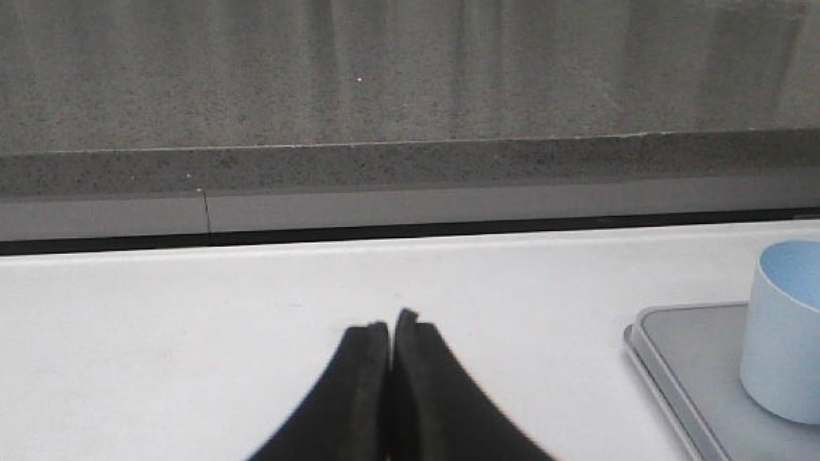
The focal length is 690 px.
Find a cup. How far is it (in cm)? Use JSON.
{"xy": [791, 346], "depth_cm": 36.4}
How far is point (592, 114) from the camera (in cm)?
62.5
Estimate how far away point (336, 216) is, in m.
0.607
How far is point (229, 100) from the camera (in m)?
0.656
